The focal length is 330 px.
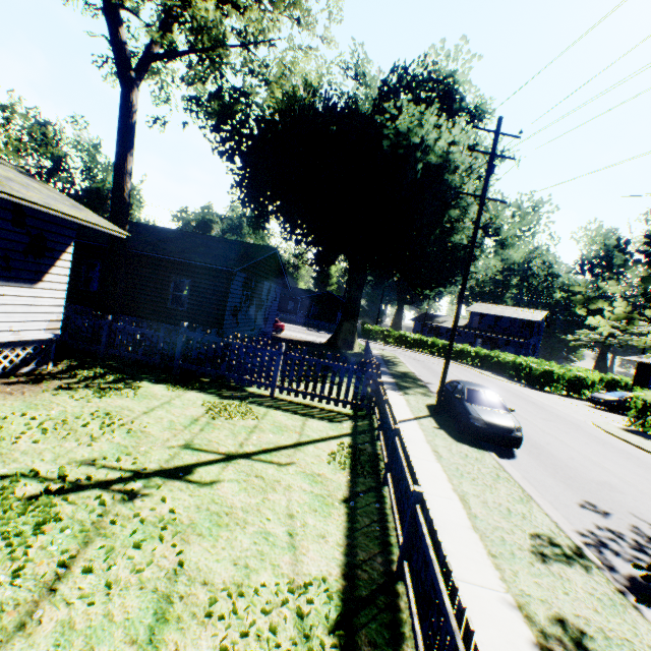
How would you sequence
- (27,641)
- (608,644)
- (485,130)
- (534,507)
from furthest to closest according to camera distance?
(485,130) > (534,507) > (608,644) > (27,641)

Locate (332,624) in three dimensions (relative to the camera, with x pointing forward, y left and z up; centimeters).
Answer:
(366, -7, -336)

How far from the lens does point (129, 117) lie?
1350 centimetres

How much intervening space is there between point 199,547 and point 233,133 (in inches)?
814

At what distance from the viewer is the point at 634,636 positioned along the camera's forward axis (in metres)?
4.18

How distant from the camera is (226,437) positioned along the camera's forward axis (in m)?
7.73

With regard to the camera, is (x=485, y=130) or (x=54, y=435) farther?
(x=485, y=130)

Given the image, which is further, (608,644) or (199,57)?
(199,57)

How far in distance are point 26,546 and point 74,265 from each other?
17.6 metres

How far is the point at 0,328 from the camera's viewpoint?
27.3 ft

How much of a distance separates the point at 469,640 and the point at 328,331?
50058 mm

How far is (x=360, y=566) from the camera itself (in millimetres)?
4590

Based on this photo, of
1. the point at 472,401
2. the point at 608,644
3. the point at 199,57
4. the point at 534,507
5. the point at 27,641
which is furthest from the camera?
the point at 199,57

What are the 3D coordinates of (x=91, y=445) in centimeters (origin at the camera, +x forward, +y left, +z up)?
(624, 450, -229)

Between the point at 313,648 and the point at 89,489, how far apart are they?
13.1ft

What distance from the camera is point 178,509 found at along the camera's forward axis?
5012 mm

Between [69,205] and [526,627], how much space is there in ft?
43.1

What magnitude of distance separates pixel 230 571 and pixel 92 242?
17041 millimetres

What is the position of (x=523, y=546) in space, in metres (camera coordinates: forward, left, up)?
(5.61, -3.41, -3.81)

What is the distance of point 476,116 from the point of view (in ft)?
93.2

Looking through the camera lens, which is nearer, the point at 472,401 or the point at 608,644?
the point at 608,644

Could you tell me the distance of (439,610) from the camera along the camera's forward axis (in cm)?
307

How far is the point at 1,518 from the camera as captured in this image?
416 centimetres
